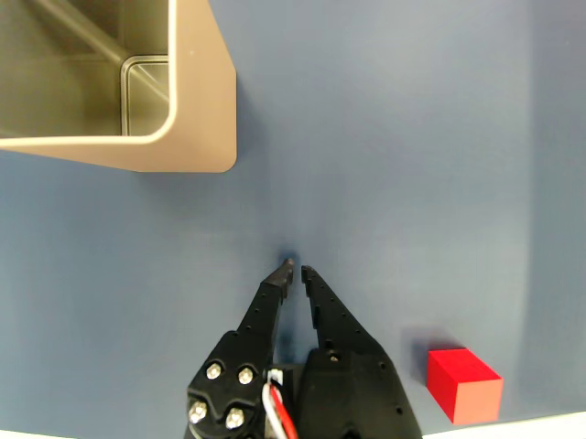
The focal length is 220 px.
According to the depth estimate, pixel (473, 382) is 134 mm from the camera.
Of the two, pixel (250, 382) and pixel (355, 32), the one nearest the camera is pixel (250, 382).
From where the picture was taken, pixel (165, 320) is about 165 mm away.
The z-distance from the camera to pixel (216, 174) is 161 mm.
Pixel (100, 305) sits 165 mm from the camera.
